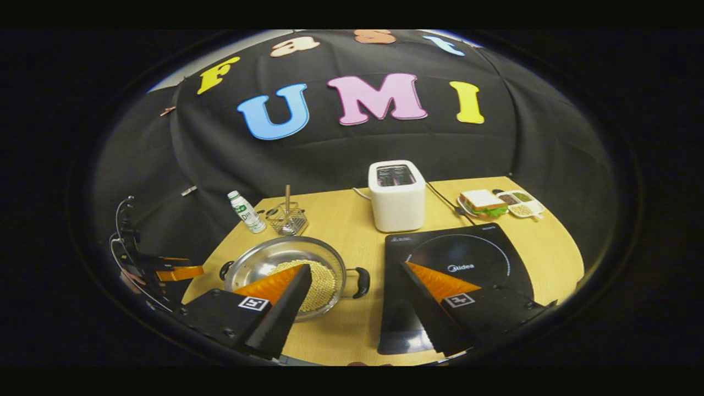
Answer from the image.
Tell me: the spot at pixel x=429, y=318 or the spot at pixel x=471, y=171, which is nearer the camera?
The spot at pixel x=429, y=318.
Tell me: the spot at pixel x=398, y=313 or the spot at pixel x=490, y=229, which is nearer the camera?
The spot at pixel x=398, y=313.
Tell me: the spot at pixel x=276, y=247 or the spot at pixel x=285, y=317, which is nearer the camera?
The spot at pixel x=285, y=317.
